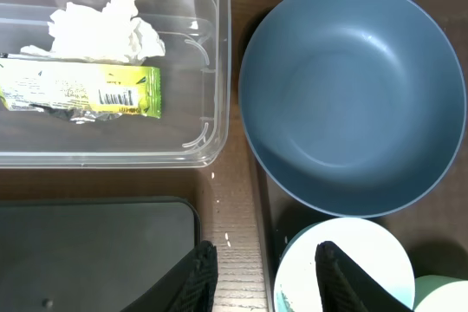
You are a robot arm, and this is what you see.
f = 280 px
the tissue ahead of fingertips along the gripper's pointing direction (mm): 170
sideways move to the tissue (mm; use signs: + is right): -124
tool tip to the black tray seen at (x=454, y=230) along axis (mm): 161
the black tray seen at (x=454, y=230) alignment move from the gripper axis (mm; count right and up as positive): +201, -128
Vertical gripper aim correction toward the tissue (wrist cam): up
